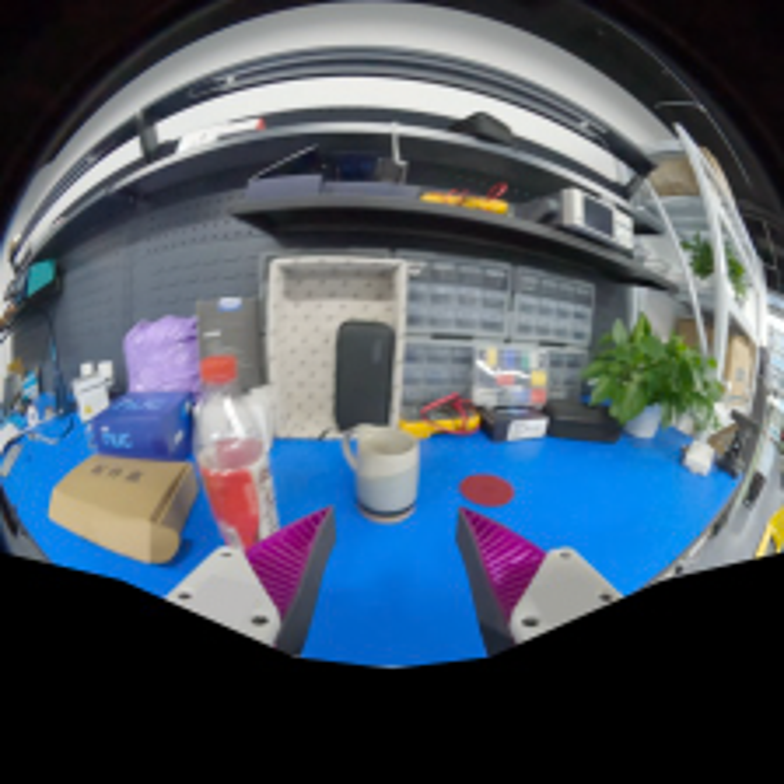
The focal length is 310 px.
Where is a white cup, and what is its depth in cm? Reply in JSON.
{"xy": [386, 470], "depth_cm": 35.4}
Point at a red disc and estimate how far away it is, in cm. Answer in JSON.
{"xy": [484, 495], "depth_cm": 43.8}
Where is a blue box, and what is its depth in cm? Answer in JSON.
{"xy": [145, 425], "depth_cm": 37.7}
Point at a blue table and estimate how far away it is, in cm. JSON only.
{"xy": [526, 526], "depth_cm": 36.3}
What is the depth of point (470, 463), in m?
0.536
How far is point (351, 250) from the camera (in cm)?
57.3
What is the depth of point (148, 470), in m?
0.317
